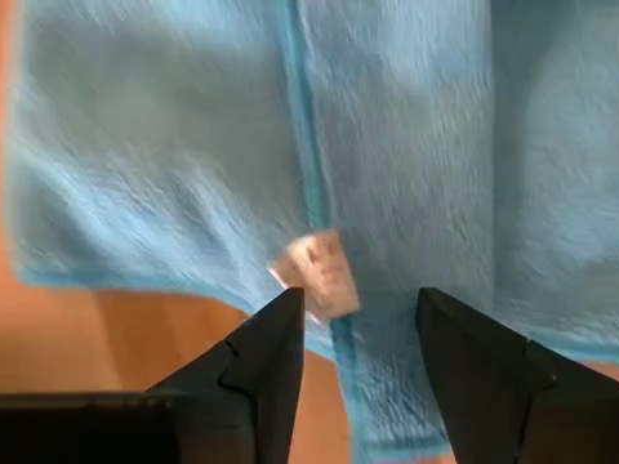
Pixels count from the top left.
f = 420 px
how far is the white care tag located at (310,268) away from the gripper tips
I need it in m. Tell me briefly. Approximately 0.022 meters.
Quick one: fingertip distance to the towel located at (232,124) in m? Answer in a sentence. Distance is 0.069 meters.
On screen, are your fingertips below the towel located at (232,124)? Yes.
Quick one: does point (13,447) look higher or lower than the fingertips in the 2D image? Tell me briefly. Point (13,447) is lower in the 2D image.
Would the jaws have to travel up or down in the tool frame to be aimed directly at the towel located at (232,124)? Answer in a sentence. Move up.
